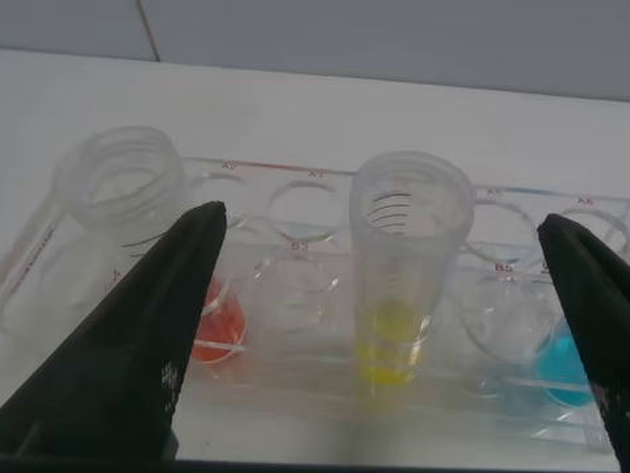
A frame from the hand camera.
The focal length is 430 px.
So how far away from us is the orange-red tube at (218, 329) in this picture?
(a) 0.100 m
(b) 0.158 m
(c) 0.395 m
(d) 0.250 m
(b) 0.158 m

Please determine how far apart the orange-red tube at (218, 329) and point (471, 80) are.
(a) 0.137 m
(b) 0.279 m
(b) 0.279 m

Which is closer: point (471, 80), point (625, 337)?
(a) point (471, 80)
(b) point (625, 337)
(b) point (625, 337)

